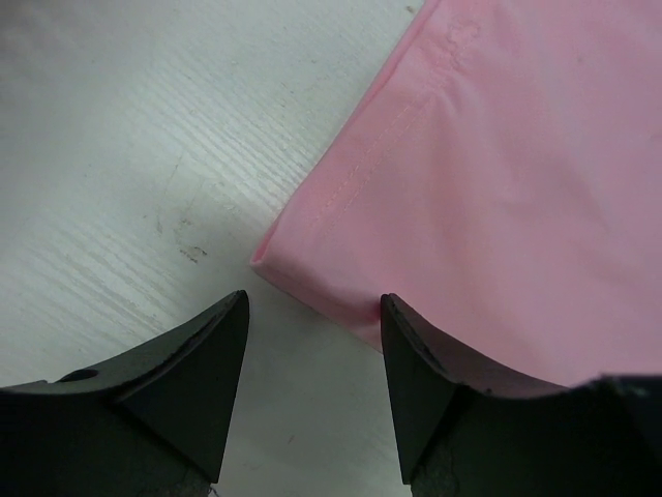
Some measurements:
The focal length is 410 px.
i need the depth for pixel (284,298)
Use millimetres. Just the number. 161
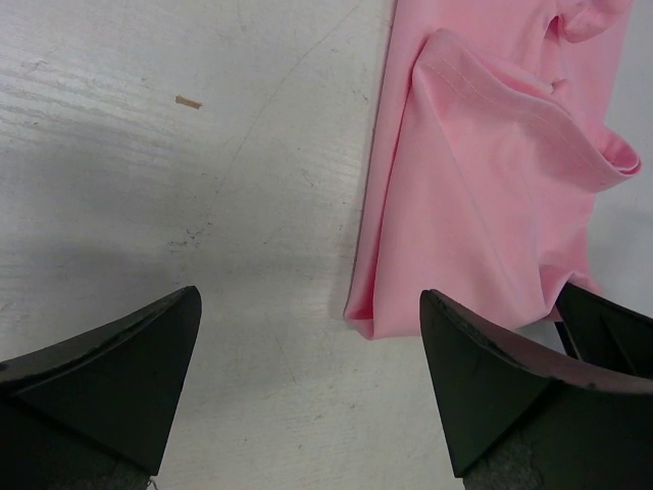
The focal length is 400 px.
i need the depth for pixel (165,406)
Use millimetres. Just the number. 118
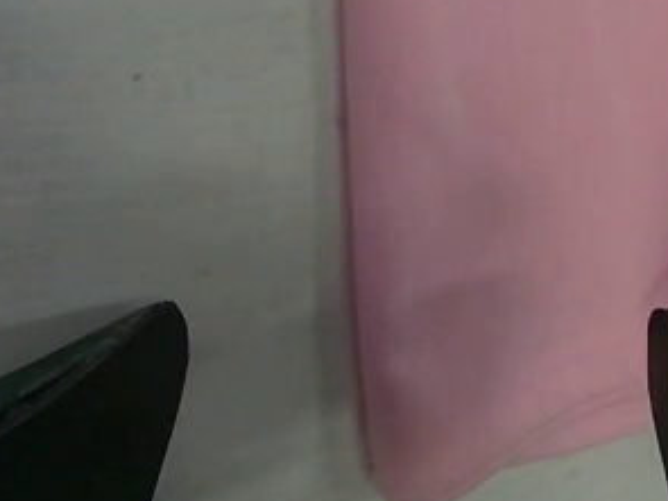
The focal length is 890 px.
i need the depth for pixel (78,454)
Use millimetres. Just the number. 114
